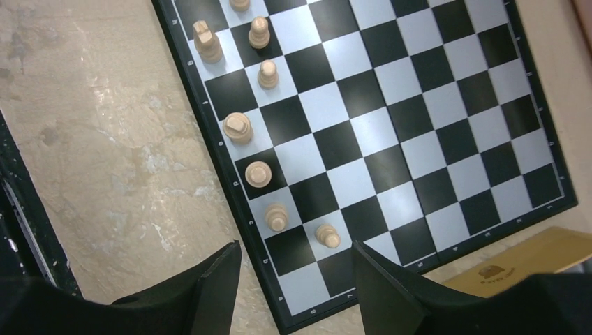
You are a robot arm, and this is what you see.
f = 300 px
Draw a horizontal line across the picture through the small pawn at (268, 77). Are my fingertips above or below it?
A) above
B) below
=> B
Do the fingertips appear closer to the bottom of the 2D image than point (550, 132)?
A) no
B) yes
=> B
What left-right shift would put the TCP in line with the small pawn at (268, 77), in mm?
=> Left: 19 mm
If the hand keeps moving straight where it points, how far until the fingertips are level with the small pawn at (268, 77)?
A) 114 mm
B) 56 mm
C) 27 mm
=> A
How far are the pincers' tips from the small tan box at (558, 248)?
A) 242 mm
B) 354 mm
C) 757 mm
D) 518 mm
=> A
